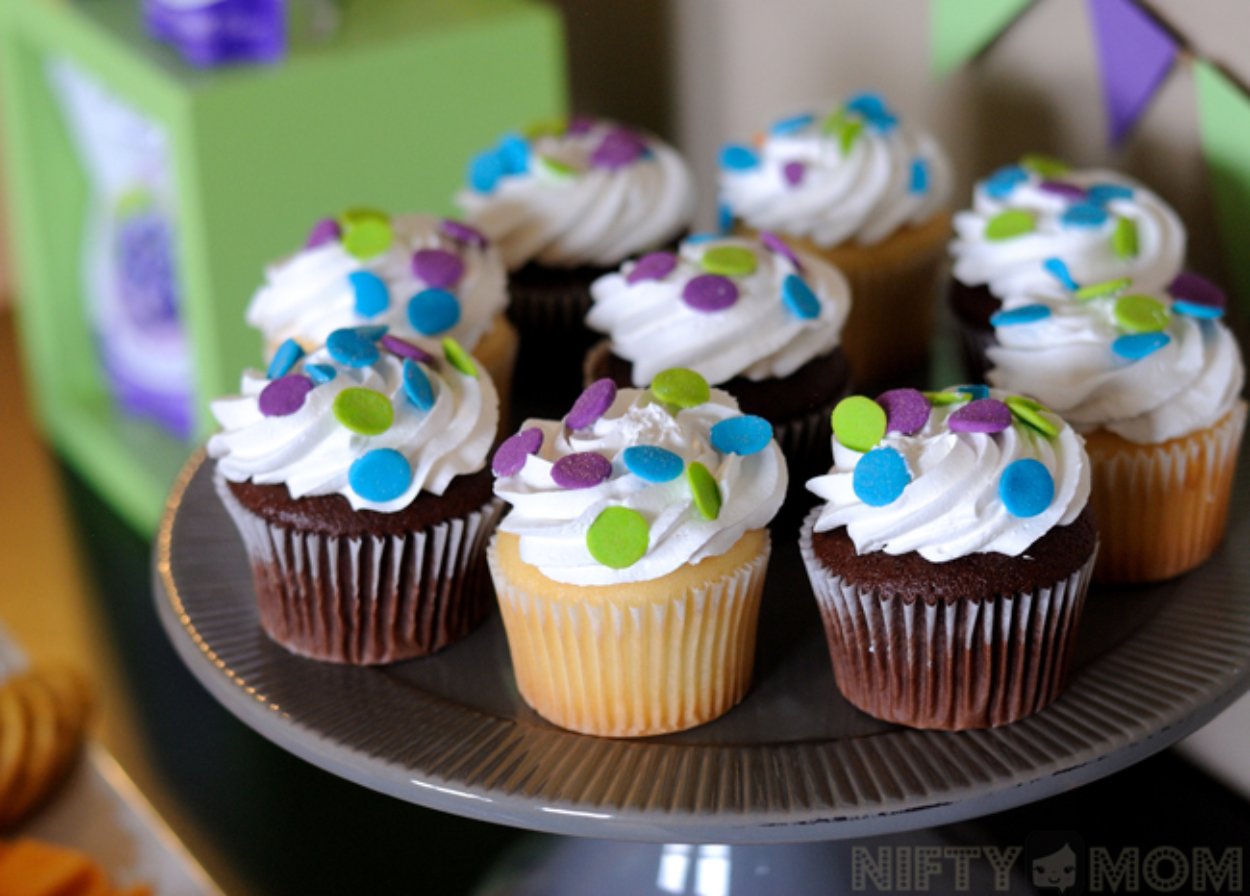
<question>Does the vanilla cupcake located at (637, 554) fit in 0.09 metres of space side to side?
1: Yes
2: No</question>
<answer>1</answer>
<question>Work out how long the white frosting swirl located at (335, 447) is.
1: 0.23 metres
2: 0.12 metres
3: 0.07 metres</question>
<answer>3</answer>
<question>How far away does the vanilla cupcake located at (637, 554) sit from the point where this was shot?
1: 2.07 metres
2: 0.45 metres
3: 0.97 metres</question>
<answer>2</answer>
